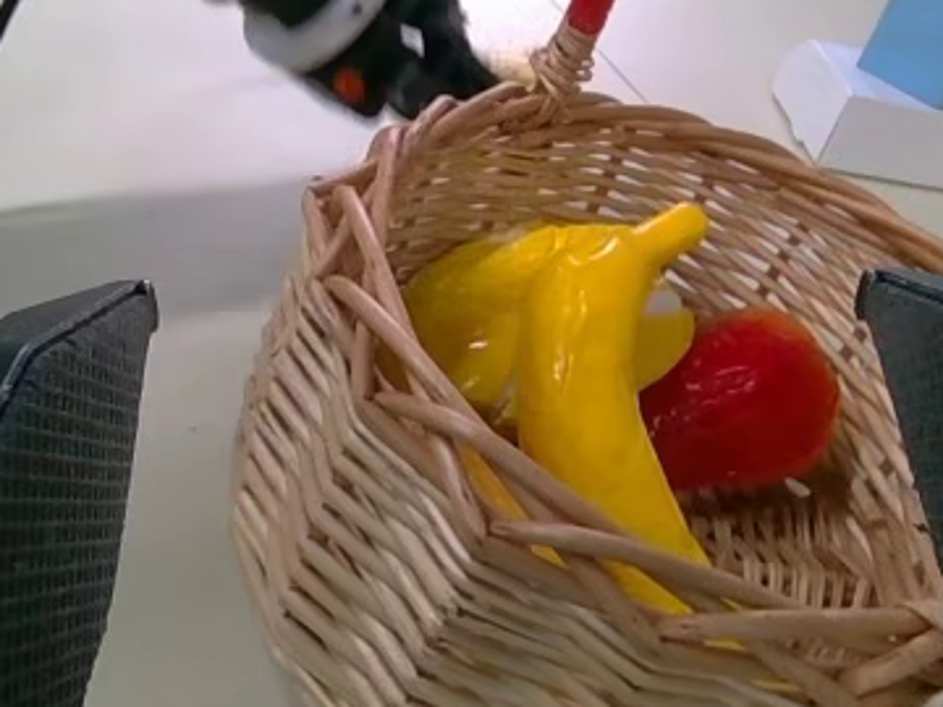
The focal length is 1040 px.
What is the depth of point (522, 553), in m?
0.173
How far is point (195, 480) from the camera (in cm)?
28.4
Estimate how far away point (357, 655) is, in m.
0.208
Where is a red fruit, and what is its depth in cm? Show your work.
Position in the image: (739, 401)
Endpoints: (719, 314), (762, 484)
Apparent size = sqrt((762 - 719)**2 + (484 - 314)**2) = 175 px
True size ~ 4.9 cm
Distance = focal length * true size / apparent size = 1040 * 4.9 / 175 = 29.1 cm
